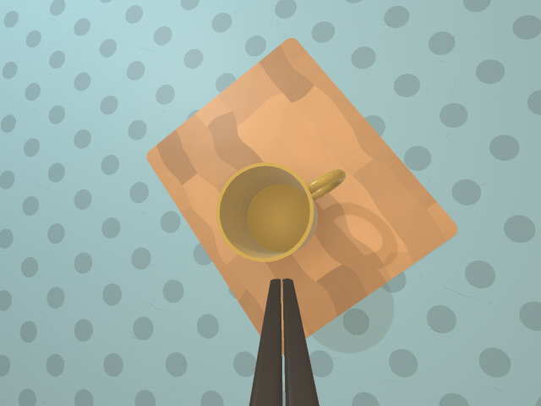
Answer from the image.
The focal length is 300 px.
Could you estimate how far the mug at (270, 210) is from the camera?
~0.327 meters
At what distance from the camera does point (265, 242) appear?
~0.324 meters
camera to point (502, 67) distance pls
~0.302 meters
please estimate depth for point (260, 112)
~0.346 meters
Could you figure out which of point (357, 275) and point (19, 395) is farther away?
point (19, 395)
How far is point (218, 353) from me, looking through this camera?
~0.326 meters
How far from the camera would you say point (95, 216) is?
~0.374 meters
